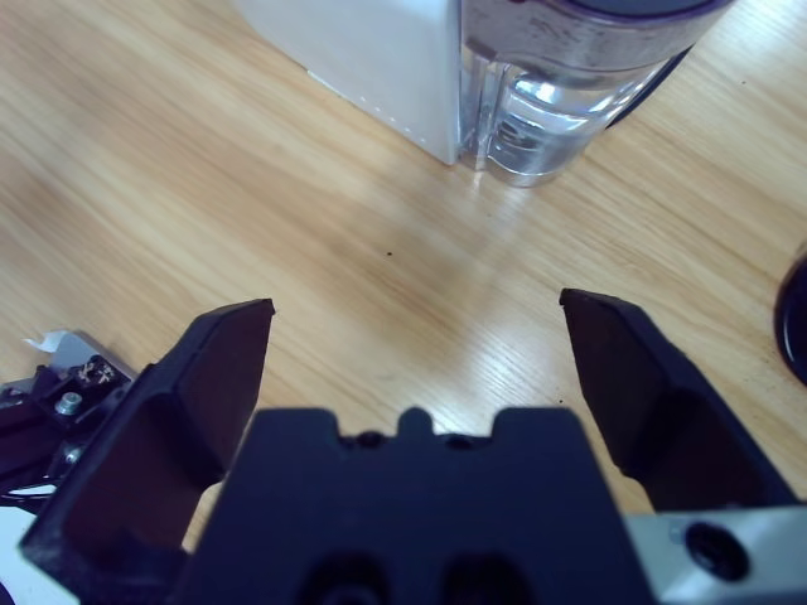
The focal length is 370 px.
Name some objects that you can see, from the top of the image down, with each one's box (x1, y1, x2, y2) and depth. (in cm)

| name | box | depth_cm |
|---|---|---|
| clear plastic container | [460, 0, 731, 187] | 13.1 |
| black round object | [608, 47, 692, 129] | 23.8 |

